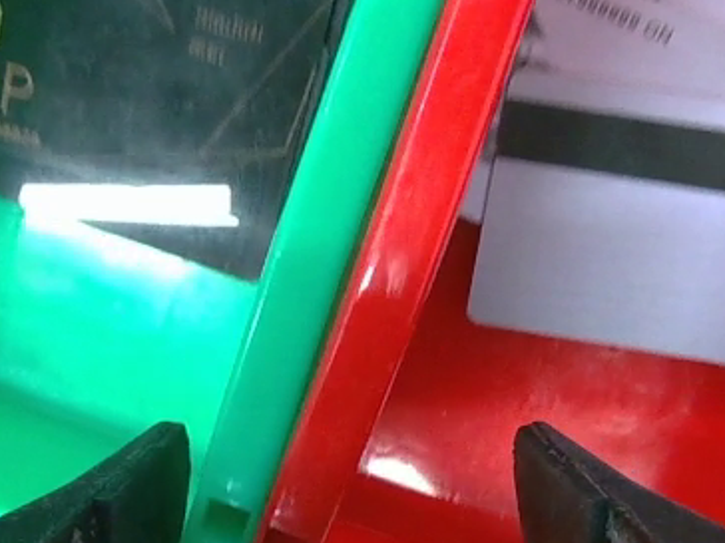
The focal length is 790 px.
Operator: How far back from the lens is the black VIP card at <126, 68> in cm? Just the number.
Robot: 17
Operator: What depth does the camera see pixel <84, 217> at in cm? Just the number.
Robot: 18
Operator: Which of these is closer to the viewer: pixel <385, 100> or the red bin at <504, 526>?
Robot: pixel <385, 100>
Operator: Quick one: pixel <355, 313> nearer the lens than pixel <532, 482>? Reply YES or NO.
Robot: YES
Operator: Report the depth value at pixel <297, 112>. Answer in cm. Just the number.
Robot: 17
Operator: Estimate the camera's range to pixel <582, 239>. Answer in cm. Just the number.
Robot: 17
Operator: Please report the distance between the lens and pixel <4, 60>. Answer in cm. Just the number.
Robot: 17
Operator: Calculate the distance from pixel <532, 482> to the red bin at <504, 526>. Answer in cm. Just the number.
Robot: 6
